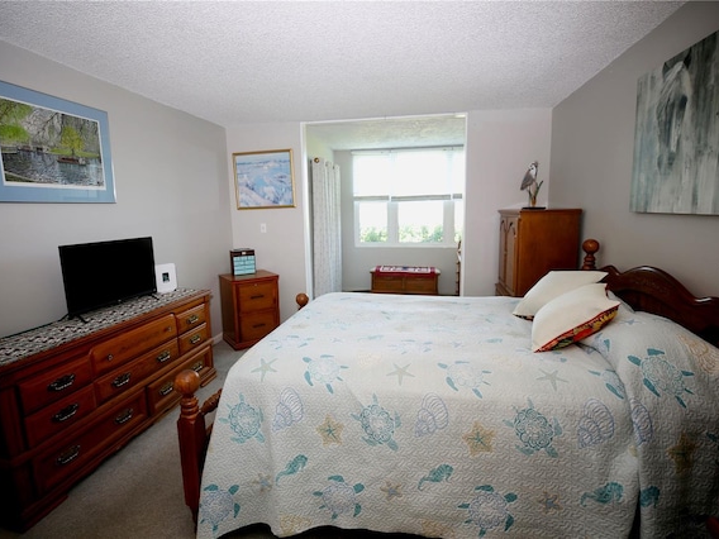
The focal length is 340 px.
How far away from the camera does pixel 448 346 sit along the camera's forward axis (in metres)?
1.64

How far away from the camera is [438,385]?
135 cm

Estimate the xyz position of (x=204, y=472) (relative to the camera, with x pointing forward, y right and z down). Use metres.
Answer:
(1.43, -0.65, 0.85)

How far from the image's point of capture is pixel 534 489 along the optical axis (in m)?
1.25

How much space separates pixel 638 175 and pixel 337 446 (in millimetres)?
2179

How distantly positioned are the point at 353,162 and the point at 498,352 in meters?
4.87

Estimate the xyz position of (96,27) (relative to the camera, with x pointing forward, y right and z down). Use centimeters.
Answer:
(181, -140, -129)

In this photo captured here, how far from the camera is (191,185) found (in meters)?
3.44

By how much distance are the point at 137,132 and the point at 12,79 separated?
2.80 feet

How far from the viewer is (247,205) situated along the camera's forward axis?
410 centimetres

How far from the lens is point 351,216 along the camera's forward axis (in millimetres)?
5977

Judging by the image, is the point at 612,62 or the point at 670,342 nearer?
the point at 670,342

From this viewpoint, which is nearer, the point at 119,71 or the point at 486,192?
the point at 119,71

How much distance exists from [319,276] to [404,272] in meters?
1.46

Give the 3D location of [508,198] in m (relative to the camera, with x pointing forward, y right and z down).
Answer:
(3.56, 1.57, -0.75)

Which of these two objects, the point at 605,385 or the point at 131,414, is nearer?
the point at 605,385

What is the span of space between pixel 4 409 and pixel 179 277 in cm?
185

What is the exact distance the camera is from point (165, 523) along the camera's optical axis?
5.34ft

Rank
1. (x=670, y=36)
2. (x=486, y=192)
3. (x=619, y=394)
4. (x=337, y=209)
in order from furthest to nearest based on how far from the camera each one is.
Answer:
(x=337, y=209) → (x=486, y=192) → (x=670, y=36) → (x=619, y=394)

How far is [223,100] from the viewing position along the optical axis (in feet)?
9.99

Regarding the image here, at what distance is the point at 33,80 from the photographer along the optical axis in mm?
2080

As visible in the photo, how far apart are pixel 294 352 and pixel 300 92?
7.50 feet

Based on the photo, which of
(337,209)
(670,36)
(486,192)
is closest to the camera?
(670,36)
